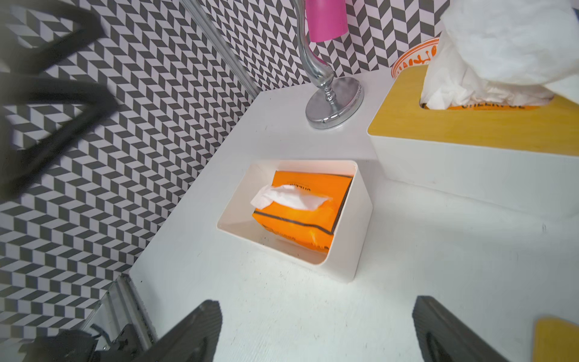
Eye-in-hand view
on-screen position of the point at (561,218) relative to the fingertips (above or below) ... above
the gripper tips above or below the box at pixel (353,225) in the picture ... below
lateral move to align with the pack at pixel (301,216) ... 0.3 centimetres to the left
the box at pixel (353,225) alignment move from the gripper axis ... 6.4 centimetres to the right / 6.7 centimetres down
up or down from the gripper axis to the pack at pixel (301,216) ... down
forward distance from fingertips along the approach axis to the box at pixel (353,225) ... 14.9 centimetres
